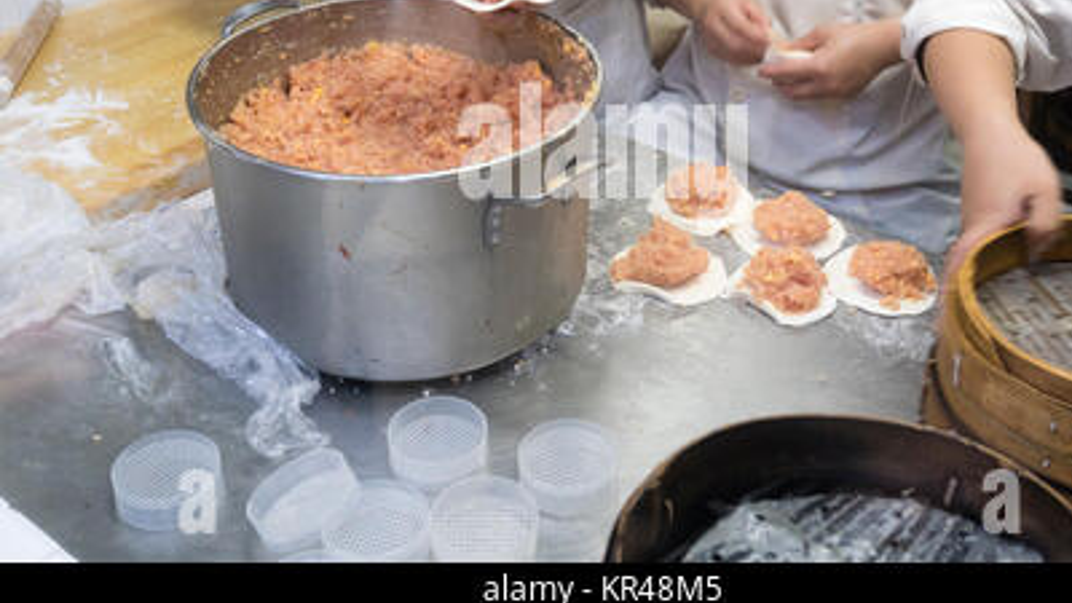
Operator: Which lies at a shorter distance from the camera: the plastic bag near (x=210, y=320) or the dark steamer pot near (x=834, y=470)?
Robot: The dark steamer pot
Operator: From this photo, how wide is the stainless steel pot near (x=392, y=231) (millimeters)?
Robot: Approx. 346mm
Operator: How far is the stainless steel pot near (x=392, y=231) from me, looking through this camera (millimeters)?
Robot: Approx. 1282mm
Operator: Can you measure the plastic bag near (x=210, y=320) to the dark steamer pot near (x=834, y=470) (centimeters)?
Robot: Approx. 58.0cm
